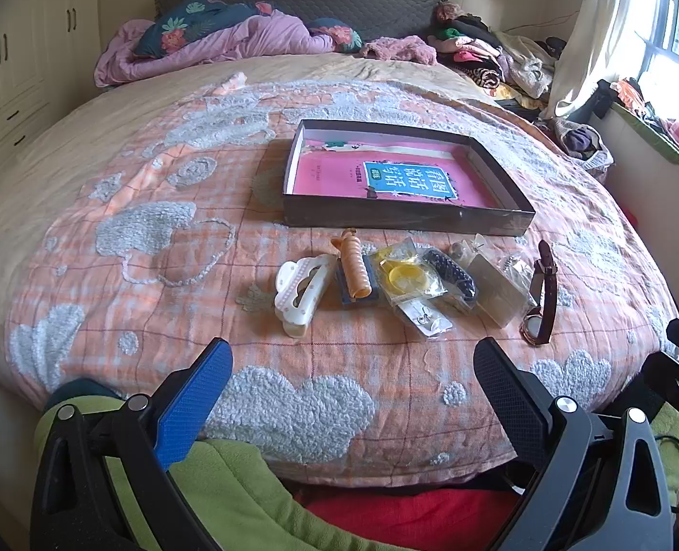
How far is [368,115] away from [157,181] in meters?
0.433

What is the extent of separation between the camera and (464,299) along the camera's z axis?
0.804 ft

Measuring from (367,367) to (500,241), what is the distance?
0.759 feet

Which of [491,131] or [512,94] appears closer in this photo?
[491,131]

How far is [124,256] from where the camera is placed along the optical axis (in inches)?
10.58

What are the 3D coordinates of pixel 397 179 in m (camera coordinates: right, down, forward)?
(0.077, -0.128, 0.376)

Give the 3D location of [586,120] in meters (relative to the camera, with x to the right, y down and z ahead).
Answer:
(1.637, -1.012, 1.237)

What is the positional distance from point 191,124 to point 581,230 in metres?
0.756

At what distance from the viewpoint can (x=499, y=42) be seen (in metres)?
1.262

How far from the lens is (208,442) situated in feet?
0.626

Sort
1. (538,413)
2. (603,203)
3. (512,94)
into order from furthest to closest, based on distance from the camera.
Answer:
(512,94), (603,203), (538,413)

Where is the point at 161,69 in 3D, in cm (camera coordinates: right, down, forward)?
(-91.6, -101.3, 101.7)

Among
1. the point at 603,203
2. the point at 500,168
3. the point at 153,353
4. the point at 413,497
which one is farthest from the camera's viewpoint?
the point at 603,203

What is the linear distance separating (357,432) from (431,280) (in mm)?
140

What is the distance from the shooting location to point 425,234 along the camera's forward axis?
320 mm

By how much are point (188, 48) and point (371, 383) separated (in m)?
1.640

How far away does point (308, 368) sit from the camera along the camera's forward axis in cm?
22.0

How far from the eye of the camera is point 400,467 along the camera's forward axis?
215 mm

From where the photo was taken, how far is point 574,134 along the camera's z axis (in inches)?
43.43

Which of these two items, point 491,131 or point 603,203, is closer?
point 603,203

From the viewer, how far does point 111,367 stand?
0.199 m

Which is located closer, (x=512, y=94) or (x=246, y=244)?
(x=246, y=244)

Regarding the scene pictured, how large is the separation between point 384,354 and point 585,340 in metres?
0.233
